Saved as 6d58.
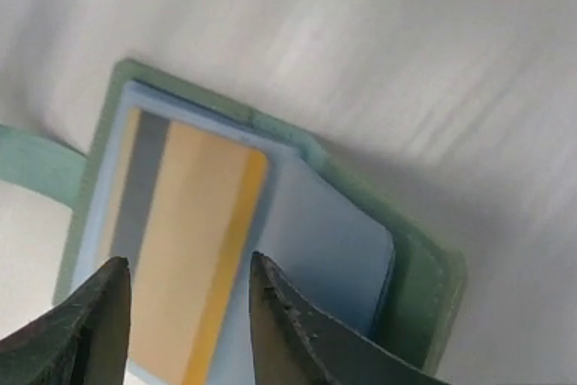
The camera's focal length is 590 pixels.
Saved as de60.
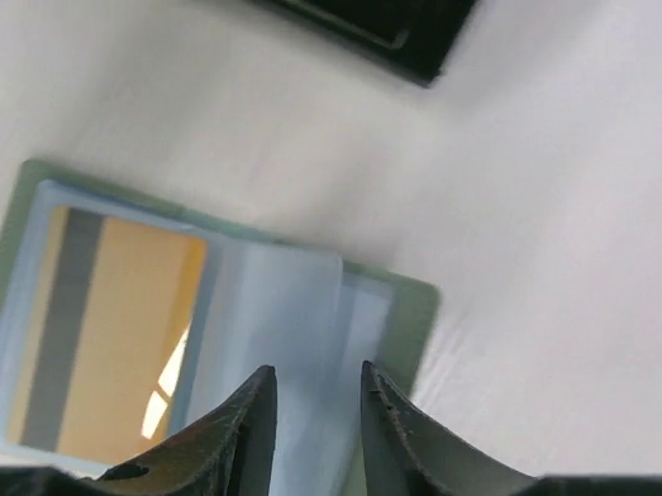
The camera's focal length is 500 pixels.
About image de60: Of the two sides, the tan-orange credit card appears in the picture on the left.
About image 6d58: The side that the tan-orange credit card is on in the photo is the left.
